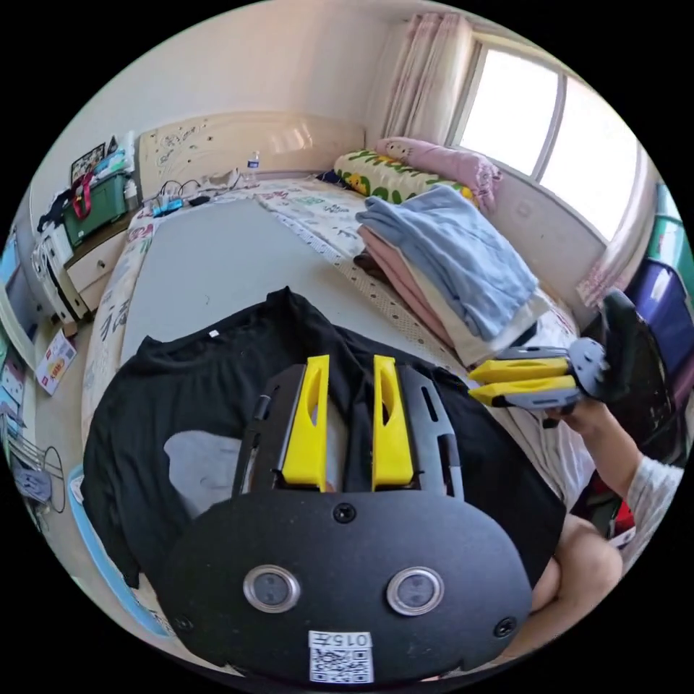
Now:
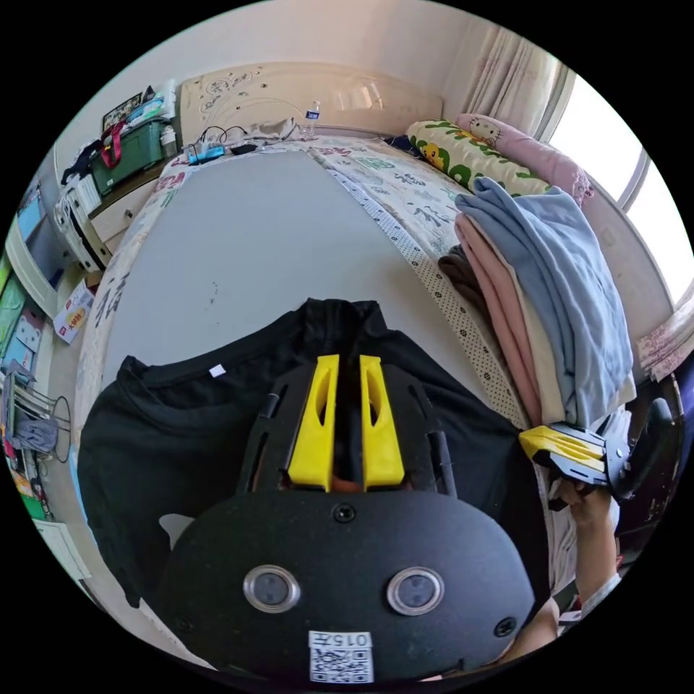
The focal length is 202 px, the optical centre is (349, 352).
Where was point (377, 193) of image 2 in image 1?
[309, 224]
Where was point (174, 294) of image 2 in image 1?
[176, 304]
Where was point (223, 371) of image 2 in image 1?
[221, 332]
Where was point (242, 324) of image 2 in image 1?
[229, 311]
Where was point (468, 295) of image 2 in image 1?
[376, 275]
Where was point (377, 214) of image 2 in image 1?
[309, 239]
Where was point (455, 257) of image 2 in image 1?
[364, 255]
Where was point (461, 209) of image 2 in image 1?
[361, 222]
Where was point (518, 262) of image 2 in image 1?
[400, 243]
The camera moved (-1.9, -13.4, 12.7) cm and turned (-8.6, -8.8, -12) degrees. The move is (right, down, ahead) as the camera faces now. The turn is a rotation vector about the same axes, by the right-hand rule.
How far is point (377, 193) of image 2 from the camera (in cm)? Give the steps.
In image 1: (309, 224)
Lens distortion: too large to triangulate
Depth by eye ≈ 44.7 cm
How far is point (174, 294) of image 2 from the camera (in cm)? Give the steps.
In image 1: (176, 304)
Lens distortion: too large to triangulate
Depth by eye ≈ 22.6 cm
